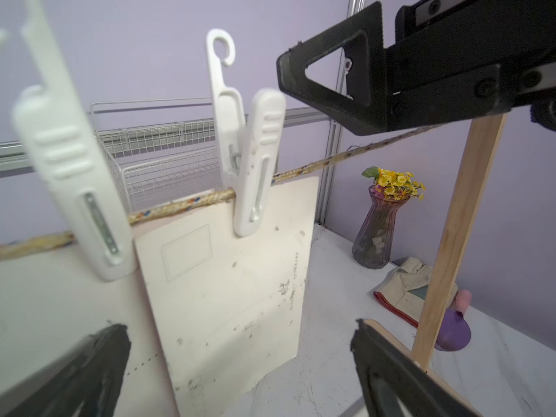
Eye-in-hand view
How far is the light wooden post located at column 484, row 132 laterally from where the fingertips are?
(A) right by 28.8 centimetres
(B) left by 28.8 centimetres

A

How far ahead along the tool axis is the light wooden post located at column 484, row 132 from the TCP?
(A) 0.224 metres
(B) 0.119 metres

A

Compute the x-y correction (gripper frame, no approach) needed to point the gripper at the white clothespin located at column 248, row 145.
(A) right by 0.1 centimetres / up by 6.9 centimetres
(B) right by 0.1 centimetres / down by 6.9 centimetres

A

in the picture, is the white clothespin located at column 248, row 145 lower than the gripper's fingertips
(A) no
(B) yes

A

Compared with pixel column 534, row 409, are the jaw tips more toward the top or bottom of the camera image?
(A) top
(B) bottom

A

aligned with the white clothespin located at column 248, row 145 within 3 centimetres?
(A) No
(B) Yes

A

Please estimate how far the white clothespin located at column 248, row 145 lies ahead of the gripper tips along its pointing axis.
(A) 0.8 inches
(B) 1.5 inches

A

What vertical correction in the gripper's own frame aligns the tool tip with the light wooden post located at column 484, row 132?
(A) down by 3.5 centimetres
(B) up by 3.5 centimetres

B

